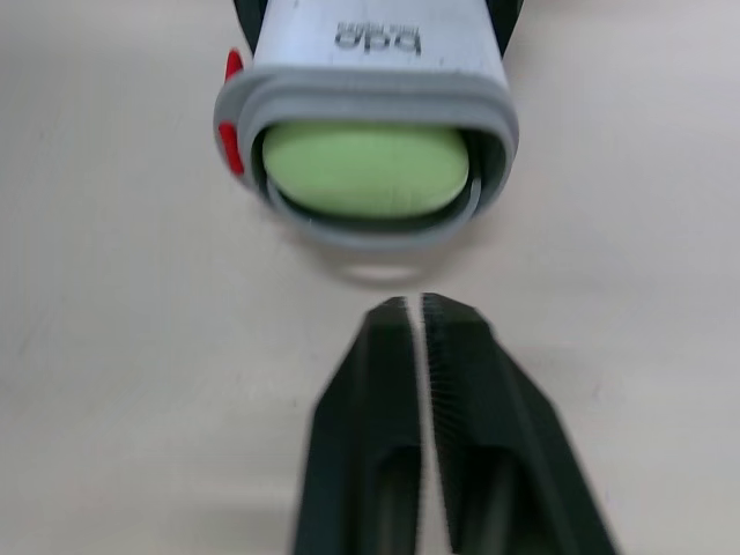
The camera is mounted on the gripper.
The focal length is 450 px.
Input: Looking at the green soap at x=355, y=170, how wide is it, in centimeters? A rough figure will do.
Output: roughly 2 cm
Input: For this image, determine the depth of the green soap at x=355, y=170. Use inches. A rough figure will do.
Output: Roughly 4 in.
